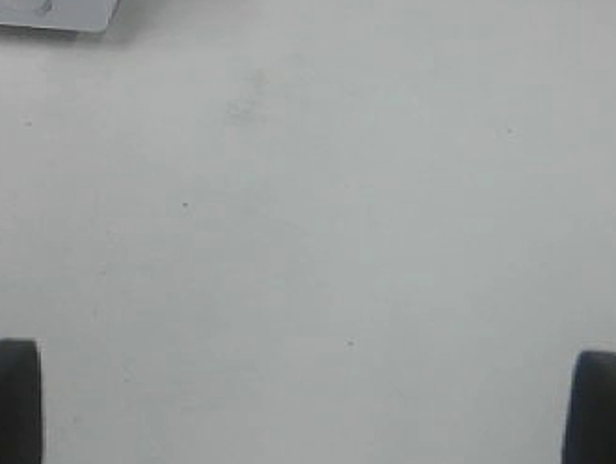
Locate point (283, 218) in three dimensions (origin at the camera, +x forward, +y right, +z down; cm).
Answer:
(45.8, -1.2, -0.7)

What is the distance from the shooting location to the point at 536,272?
446mm

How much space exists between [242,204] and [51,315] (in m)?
0.106

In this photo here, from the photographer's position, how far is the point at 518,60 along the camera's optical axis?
0.541 m

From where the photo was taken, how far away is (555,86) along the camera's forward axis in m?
0.528

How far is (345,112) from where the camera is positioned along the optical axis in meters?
0.507

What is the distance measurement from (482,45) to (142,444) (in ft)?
1.011

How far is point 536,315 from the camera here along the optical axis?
1.410 feet

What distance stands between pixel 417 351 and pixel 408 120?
0.145 metres

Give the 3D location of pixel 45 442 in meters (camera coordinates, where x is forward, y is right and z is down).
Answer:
(0.383, -0.105, 0.084)

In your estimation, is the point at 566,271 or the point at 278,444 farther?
the point at 566,271

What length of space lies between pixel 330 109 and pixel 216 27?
0.094 metres

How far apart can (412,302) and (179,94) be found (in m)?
0.180

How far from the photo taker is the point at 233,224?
1.492 feet

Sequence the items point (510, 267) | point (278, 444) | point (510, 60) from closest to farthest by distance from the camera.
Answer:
1. point (278, 444)
2. point (510, 267)
3. point (510, 60)

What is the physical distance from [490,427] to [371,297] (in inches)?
3.10

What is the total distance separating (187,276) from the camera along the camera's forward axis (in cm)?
43.6

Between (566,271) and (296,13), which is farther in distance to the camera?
(296,13)

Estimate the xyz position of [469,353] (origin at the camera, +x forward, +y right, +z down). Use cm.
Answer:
(41.6, 7.2, 5.3)

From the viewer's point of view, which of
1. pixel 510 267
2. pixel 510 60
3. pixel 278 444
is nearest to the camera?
pixel 278 444

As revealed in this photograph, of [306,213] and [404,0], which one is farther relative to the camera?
[404,0]

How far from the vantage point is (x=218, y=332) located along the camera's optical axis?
417mm

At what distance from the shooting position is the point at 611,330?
0.427 meters
